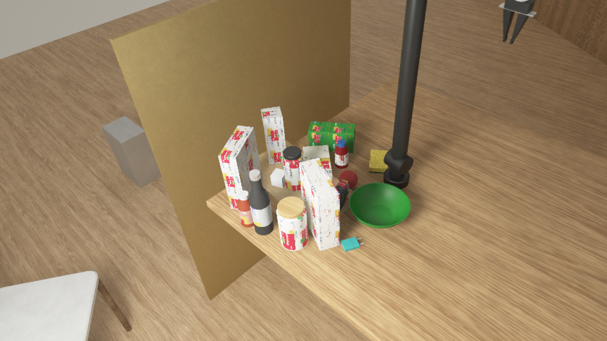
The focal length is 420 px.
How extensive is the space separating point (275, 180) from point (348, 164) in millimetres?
272

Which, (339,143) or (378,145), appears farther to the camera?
(378,145)

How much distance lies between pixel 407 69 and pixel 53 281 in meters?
1.629

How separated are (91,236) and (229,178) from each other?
1677mm

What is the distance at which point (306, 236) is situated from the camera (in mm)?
1236

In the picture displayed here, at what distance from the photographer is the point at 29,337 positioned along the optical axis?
1.579m

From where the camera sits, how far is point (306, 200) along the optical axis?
124.5 cm

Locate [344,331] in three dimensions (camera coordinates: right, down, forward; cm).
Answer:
(19.6, 76.6, 200.7)

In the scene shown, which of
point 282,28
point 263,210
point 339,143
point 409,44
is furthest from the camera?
point 282,28

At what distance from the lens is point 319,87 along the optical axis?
80.53 inches

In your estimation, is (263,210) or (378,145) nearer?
(263,210)

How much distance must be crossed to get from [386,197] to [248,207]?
0.445 meters

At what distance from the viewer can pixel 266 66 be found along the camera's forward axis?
1731mm

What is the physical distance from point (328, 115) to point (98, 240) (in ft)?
5.075

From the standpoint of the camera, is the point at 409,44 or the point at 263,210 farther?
the point at 263,210

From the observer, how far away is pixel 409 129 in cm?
127.7

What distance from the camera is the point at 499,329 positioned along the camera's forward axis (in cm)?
103.2

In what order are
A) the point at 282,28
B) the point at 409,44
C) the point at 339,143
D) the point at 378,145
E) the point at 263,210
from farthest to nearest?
the point at 282,28, the point at 378,145, the point at 339,143, the point at 263,210, the point at 409,44

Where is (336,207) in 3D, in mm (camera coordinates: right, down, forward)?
(90, 101, 1142)

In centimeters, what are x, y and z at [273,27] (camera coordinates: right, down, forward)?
(-11.6, -56.2, 166.8)

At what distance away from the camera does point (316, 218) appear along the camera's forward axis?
1.170 meters

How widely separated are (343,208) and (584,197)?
766 mm

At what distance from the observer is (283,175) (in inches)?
56.39
